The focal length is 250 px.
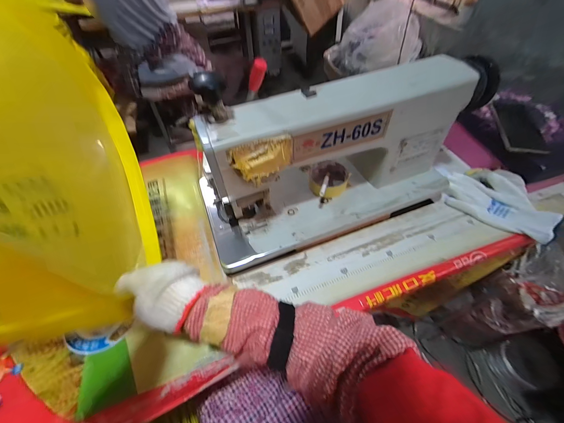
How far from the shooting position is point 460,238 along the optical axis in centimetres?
53.7

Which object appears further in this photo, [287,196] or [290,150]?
[287,196]

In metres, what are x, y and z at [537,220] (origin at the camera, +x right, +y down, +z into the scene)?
(0.494, 0.018, 0.488)

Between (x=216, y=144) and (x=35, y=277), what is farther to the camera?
(x=35, y=277)

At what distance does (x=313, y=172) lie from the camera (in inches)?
21.72

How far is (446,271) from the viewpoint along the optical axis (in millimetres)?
472

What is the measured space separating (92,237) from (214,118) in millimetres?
275

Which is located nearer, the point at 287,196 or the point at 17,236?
the point at 17,236

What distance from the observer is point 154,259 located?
0.393 m

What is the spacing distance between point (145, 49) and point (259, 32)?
876 millimetres

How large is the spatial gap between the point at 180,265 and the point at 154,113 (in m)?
1.450

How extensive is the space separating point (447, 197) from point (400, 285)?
0.264 meters

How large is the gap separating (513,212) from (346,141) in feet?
1.339

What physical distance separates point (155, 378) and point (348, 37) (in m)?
1.481

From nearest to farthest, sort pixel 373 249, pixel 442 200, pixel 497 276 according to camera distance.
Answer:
pixel 373 249
pixel 442 200
pixel 497 276

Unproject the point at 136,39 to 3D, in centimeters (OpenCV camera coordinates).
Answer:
(-68.6, -80.9, 118.3)

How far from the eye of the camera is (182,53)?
4.228 feet

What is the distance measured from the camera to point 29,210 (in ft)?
1.119

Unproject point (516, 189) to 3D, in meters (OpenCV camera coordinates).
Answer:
(0.499, -0.048, 0.535)

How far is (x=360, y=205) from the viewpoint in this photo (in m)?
0.502

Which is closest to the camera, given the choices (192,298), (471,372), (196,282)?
(192,298)

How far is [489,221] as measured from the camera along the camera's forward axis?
537mm

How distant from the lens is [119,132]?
34.4 centimetres
